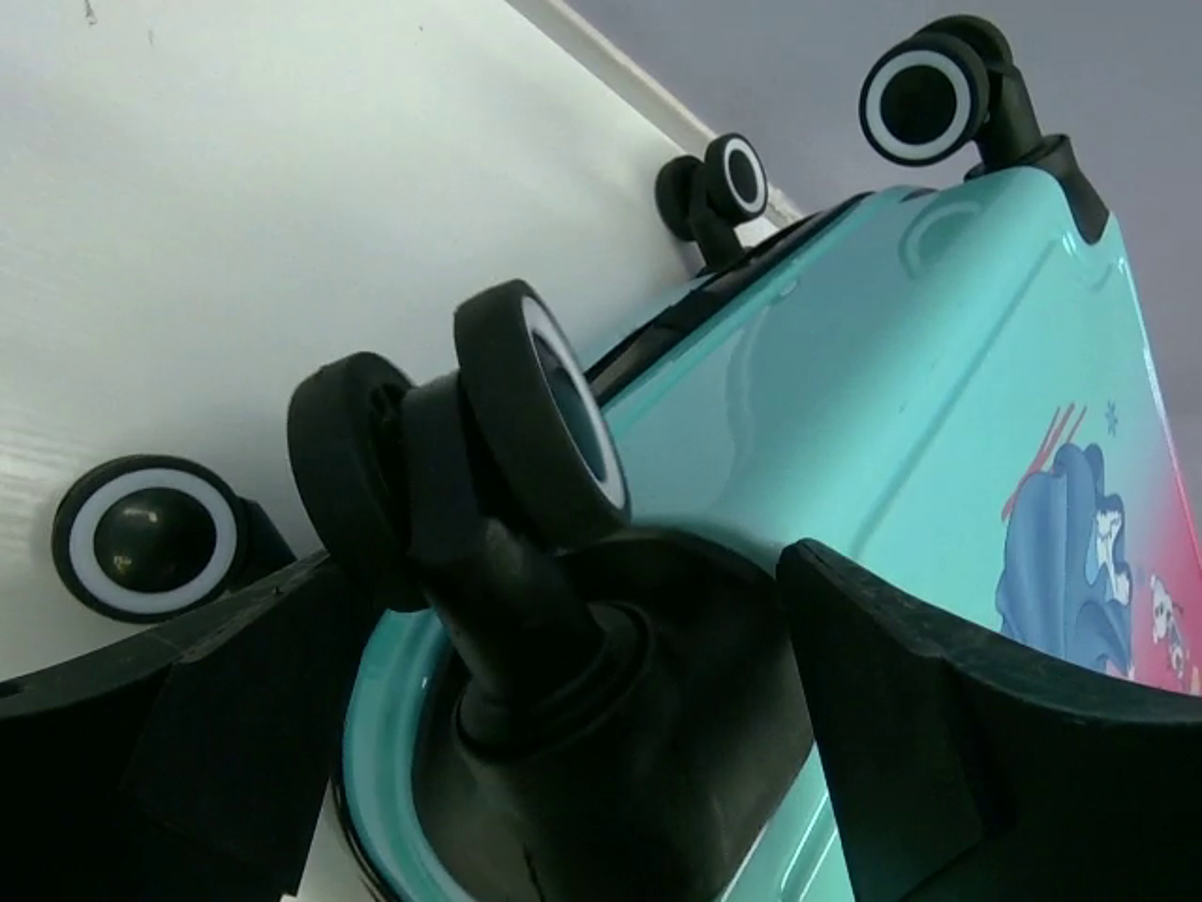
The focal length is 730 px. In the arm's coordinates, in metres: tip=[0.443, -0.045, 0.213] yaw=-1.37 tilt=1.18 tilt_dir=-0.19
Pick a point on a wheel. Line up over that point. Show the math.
Wheel: at (924, 98)
Where the gripper would land: (272, 549)
Offset right in the image ≈ 0.172 m
Offset up in the image ≈ 0.172 m
Image right, in the arm's axes = (cos(yaw), sin(yaw)) = (cos(-1.37), sin(-1.37)) = (0.199, -0.980)
Image up, in the arm's axes = (-sin(yaw), cos(yaw)) = (0.980, 0.199)
Move = offset right × image right + offset up × image up = 0.172 × (0.199, -0.980) + 0.172 × (0.980, 0.199) = (0.203, -0.134) m
Target = tip + move = (0.443, -0.045) + (0.203, -0.134) = (0.646, -0.179) m
Length of the move = √(0.203² + (-0.134)²) = 0.243 m
Lined up to begin with (within 0.02 m)? 0.243 ≥ 0.02, so no
